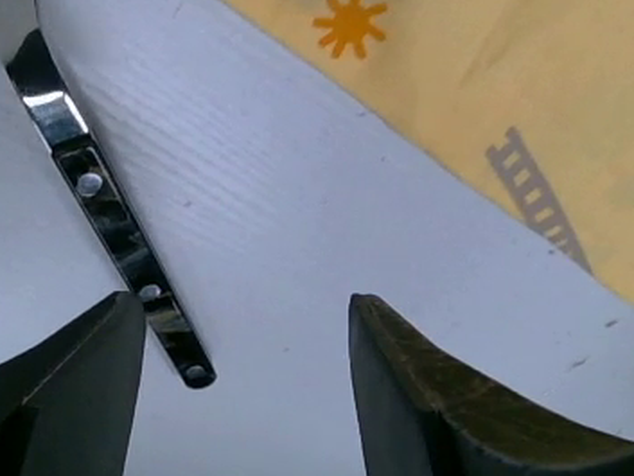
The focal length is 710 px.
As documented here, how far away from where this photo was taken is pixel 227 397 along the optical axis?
275 mm

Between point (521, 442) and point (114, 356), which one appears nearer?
point (521, 442)

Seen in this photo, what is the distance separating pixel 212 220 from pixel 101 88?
0.183 ft

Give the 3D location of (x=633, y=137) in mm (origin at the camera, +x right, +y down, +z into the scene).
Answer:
(106, -34, 243)

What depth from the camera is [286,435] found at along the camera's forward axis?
12.00 inches

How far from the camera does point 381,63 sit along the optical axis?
194 mm

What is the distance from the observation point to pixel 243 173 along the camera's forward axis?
0.676 feet

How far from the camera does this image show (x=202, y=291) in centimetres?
23.3

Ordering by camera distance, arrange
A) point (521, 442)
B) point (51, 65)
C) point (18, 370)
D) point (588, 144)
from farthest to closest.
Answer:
point (588, 144)
point (51, 65)
point (18, 370)
point (521, 442)

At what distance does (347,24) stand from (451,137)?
0.055 m

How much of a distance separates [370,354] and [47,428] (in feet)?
0.183

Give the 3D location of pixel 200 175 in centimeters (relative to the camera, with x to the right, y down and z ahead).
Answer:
(-3.4, -1.8, 20.2)

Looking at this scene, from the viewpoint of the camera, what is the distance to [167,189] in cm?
20.2

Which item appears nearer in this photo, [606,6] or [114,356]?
[114,356]

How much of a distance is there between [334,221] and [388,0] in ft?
0.245

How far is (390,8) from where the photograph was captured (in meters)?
0.184

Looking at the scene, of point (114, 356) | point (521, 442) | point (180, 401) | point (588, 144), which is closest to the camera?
point (521, 442)

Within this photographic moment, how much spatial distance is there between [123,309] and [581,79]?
160 millimetres

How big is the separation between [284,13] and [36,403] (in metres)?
0.123

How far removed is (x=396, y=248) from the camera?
0.247 m

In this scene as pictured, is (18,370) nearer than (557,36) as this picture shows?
Yes

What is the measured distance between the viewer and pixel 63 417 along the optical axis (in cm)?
9.4

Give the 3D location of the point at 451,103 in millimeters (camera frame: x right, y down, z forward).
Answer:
(40, -40, 211)
